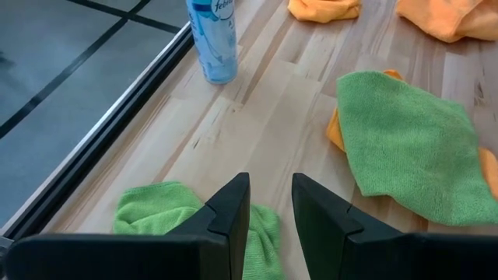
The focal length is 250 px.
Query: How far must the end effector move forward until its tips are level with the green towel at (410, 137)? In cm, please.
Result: 17.5
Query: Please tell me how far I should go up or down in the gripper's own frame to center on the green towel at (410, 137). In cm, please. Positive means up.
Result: -3.7
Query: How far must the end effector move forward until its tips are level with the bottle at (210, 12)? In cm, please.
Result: 23.0
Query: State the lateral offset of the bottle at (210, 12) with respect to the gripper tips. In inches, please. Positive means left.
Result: +2.3
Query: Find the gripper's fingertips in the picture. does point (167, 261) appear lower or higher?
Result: lower
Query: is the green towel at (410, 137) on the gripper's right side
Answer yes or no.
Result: yes
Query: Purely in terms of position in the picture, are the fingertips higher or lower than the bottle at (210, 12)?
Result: lower
